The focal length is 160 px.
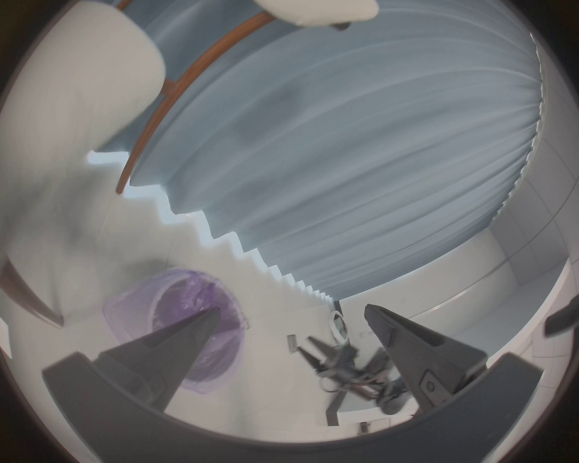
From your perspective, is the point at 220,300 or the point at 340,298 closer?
the point at 220,300

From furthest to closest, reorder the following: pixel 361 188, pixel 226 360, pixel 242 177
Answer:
pixel 361 188
pixel 242 177
pixel 226 360

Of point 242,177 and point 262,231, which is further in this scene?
point 262,231

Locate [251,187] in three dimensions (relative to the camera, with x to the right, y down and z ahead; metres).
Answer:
(-0.143, -0.164, 0.564)

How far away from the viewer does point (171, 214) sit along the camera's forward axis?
55.4 cm

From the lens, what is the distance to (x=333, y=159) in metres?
0.49

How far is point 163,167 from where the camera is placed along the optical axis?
391 millimetres

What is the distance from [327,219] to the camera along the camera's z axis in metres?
0.68

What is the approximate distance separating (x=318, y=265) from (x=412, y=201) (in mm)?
719

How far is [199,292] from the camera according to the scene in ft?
1.08

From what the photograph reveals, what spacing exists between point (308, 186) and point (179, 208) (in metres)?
0.46

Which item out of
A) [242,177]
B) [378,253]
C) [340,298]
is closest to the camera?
[242,177]

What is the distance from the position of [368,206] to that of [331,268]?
634 millimetres

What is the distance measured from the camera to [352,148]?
1.531 feet

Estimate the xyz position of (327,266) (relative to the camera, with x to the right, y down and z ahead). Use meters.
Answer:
(0.280, 0.261, 1.145)

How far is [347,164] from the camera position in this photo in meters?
0.49

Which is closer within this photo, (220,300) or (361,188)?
(220,300)

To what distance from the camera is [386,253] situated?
1153 mm

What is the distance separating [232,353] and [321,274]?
3.379ft

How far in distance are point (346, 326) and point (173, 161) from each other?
100.11 inches

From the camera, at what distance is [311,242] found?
0.86 meters

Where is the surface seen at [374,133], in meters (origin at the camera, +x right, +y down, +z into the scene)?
(0.281, -0.327, 0.426)

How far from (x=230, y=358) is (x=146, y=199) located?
60.9cm
